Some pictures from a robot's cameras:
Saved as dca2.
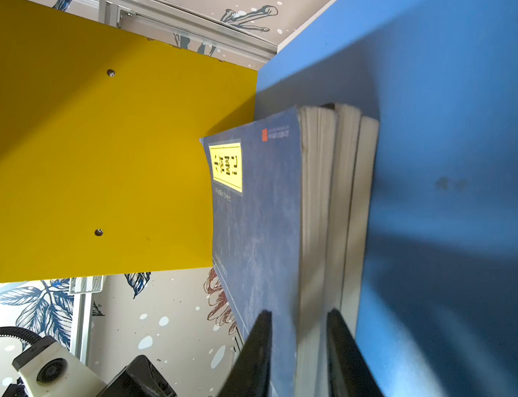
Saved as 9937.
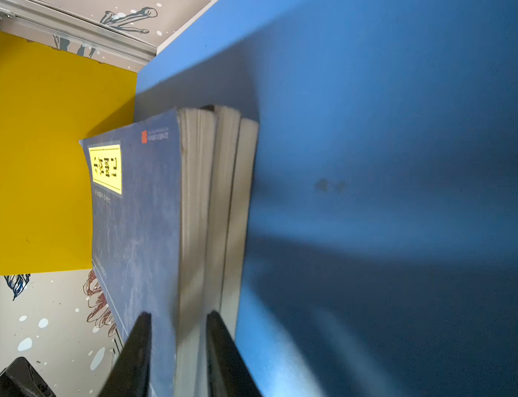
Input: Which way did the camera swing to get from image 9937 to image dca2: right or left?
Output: left
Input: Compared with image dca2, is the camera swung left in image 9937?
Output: no
